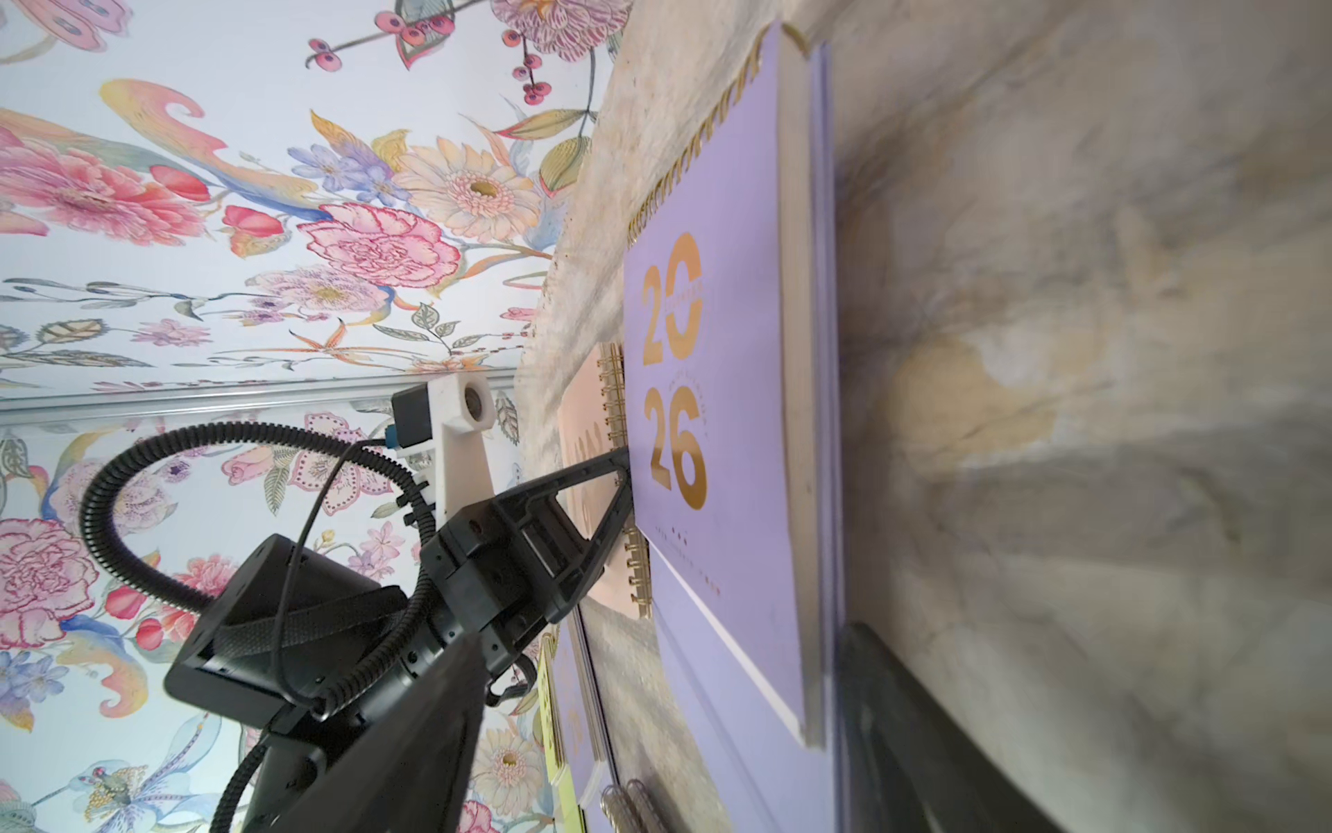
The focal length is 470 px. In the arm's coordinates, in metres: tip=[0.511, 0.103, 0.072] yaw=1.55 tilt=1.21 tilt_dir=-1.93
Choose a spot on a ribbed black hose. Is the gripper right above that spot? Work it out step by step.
Ribbed black hose: at (358, 681)
Where the gripper would land: (874, 603)
Error right in the picture ~ -0.148 m
Error up in the picture ~ -0.088 m
Picture right, in the arm's axes = (cos(yaw), sin(yaw)) = (cos(1.55), sin(1.55)) = (0.021, 1.000)
Picture up, in the arm's axes = (-sin(yaw), cos(yaw)) = (-1.000, 0.021)
Move = error right * picture right + error up * picture up = -0.148 * (0.021, 1.000) + (-0.088) * (-1.000, 0.021) = (0.085, -0.150) m
Goal = tip + move = (0.511, 0.103) + (0.085, -0.150) = (0.596, -0.047) m
Length of the move = sqrt(0.085**2 + (-0.150)**2) = 0.172 m
Lined up (within 0.02 m)? 0.172 >= 0.02, so no
